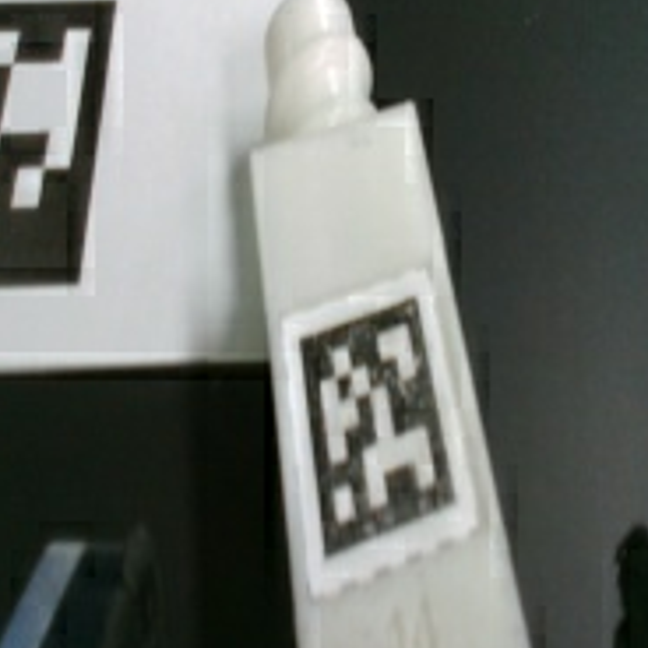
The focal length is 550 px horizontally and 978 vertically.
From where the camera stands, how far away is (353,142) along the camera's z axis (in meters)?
0.097

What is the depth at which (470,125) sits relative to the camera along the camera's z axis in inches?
5.36

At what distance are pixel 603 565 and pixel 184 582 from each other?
0.264 feet

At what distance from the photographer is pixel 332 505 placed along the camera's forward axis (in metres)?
0.080

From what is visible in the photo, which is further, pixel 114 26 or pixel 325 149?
pixel 114 26

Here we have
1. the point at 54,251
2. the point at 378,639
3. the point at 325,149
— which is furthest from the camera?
the point at 54,251

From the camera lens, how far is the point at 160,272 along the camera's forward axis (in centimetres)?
12.7

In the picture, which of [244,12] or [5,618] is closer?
[5,618]

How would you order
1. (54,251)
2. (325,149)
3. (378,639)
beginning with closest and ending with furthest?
(378,639) < (325,149) < (54,251)

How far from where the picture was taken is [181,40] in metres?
0.145

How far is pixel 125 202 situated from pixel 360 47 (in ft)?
0.195

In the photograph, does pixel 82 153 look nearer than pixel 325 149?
No

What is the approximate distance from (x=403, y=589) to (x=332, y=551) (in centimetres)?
1.0

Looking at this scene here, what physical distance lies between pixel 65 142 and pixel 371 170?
82 millimetres

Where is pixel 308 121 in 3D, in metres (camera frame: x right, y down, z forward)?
(-0.003, -0.022, 0.105)

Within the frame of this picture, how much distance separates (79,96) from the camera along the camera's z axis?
5.51 inches

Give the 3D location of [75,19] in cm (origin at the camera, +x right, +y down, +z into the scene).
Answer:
(-6.4, -4.4, 14.7)

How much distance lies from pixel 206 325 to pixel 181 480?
0.065ft

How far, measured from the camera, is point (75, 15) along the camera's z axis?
0.483 feet

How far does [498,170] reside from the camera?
132mm

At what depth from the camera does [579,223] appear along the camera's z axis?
0.419 ft

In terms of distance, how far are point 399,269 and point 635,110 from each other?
0.085 m

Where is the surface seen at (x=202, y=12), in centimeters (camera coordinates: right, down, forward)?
(-3.2, -4.6, 14.7)
